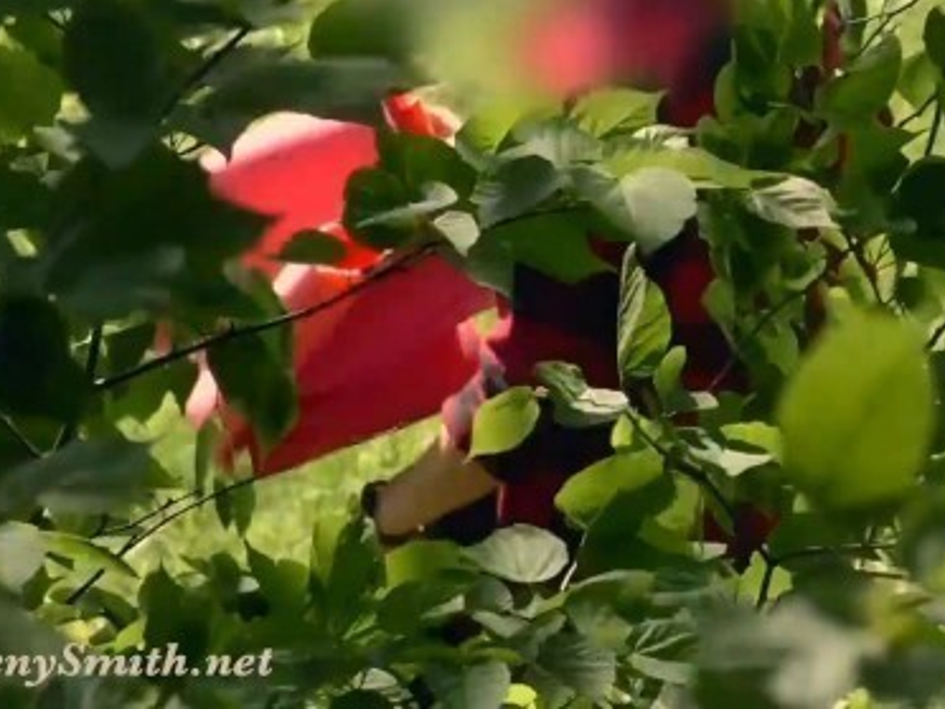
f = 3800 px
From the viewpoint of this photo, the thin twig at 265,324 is 84.1 in away.
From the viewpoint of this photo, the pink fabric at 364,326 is 138.0 in away.
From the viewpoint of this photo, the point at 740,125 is 94.0 in away.
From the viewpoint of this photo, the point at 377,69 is 66.9 in away.
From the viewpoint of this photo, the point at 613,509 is 85.0 in away.
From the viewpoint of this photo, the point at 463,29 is 62.7 in away.
